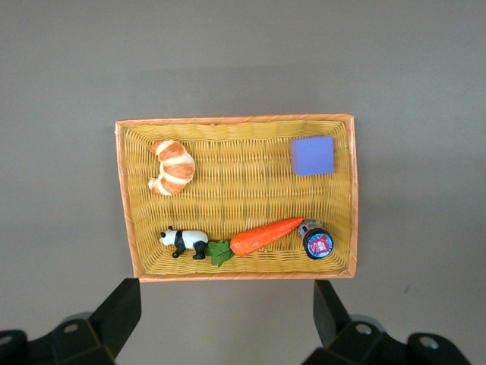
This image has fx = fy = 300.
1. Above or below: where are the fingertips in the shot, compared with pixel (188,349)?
above
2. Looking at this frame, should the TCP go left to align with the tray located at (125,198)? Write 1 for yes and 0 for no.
1
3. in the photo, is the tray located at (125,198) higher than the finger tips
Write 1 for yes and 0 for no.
1
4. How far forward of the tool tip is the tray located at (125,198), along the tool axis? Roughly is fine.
34 cm
